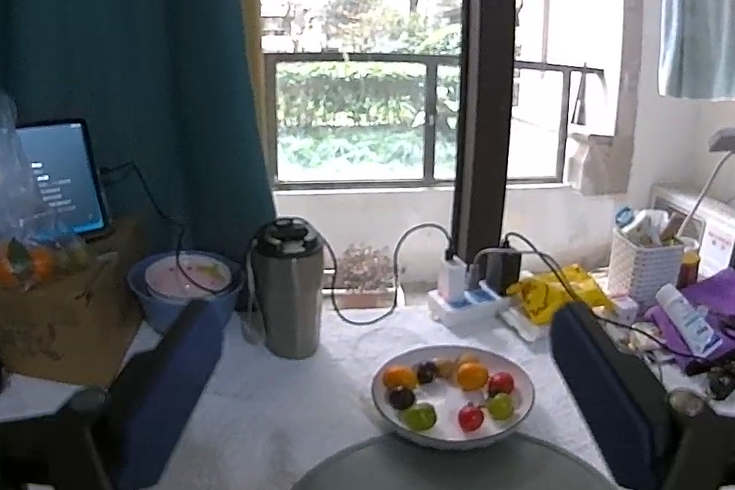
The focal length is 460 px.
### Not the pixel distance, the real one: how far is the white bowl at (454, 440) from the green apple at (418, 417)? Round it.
That's roughly 5 cm.

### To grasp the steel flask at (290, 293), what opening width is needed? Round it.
Just about 9 cm.

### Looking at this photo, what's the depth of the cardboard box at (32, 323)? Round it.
Close to 39 cm.

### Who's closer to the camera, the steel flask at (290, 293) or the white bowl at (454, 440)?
That would be the white bowl.

